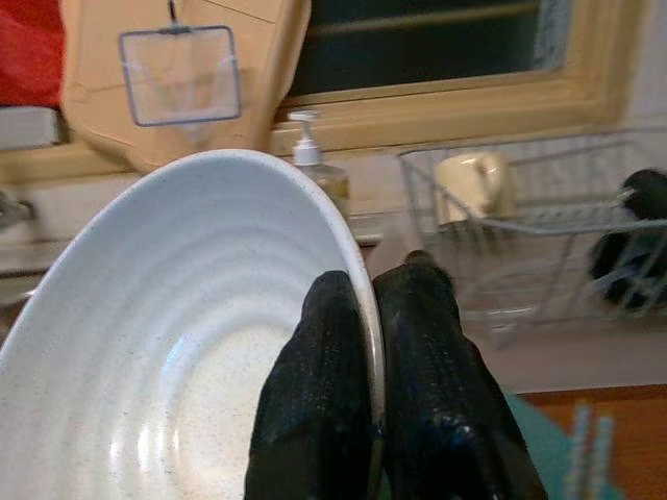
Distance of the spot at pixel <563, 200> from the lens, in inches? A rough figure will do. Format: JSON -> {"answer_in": 22}
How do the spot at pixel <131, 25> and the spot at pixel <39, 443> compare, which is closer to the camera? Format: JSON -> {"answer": "spot at pixel <39, 443>"}
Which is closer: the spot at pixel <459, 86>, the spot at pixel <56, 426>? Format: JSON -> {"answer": "spot at pixel <56, 426>"}
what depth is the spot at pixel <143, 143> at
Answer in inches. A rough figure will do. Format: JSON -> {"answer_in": 22}
